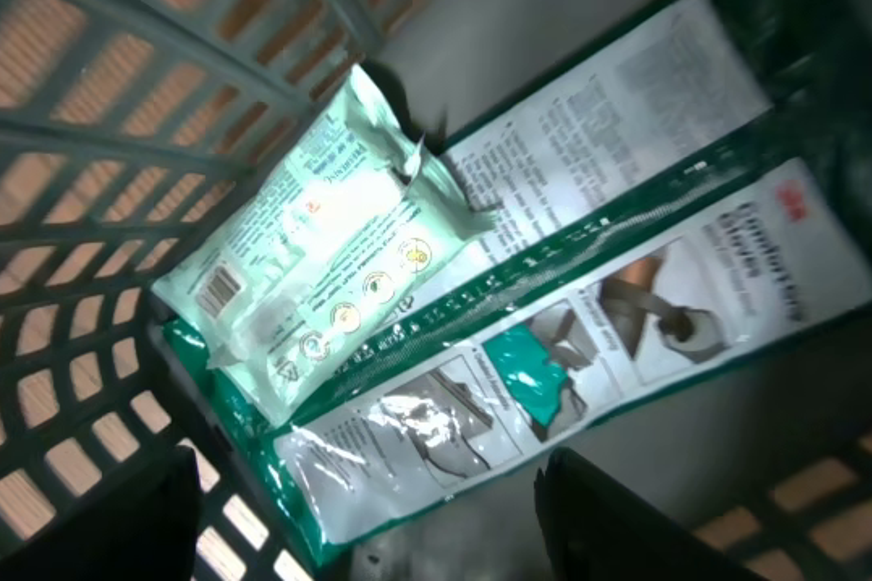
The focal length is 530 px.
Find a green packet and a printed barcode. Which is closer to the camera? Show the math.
Green packet: pixel (355, 222), depth ≈ 20.3 cm
Printed barcode: pixel (222, 288), depth ≈ 22.5 cm
Depths: 20.3 < 22.5
Closer to the camera: green packet
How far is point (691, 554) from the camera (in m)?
0.059
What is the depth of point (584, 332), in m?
0.208
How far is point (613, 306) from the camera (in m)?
0.204
